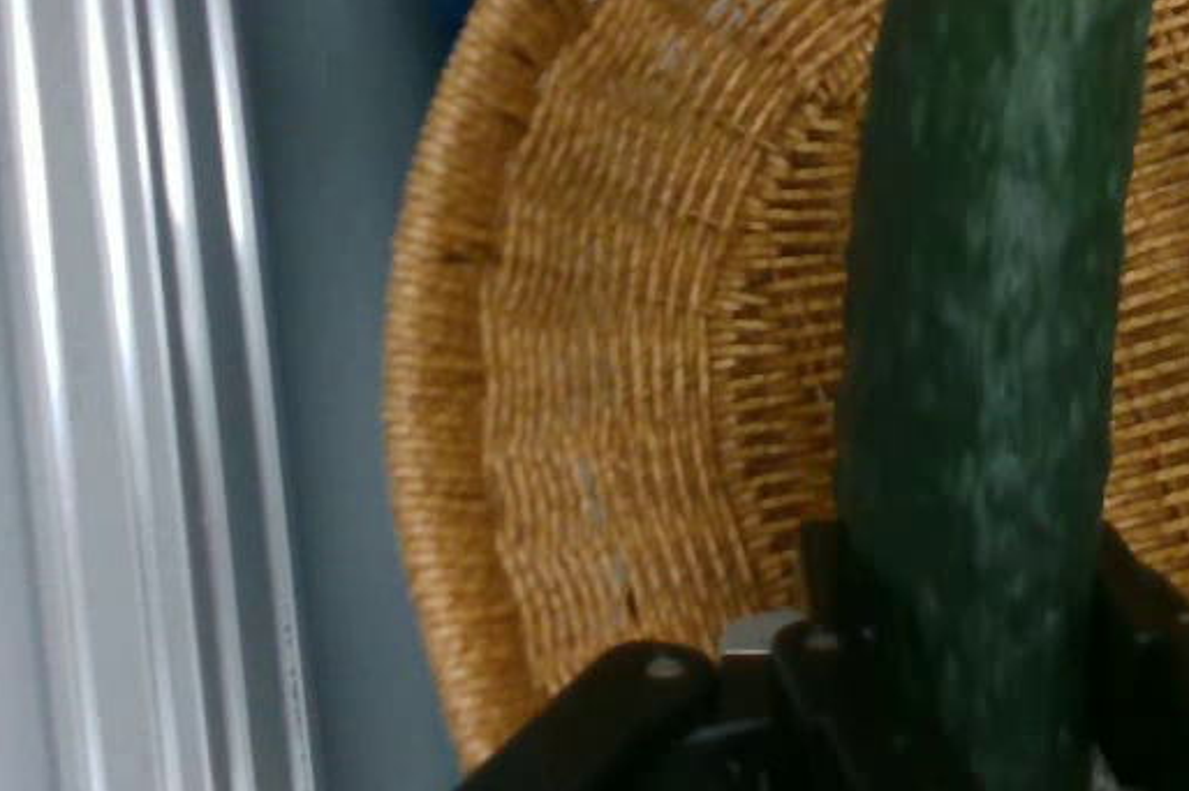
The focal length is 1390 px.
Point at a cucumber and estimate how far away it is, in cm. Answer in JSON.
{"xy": [1007, 75], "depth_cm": 14.3}
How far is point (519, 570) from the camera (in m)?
0.28
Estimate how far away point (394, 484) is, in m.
0.26
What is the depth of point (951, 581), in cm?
15.0
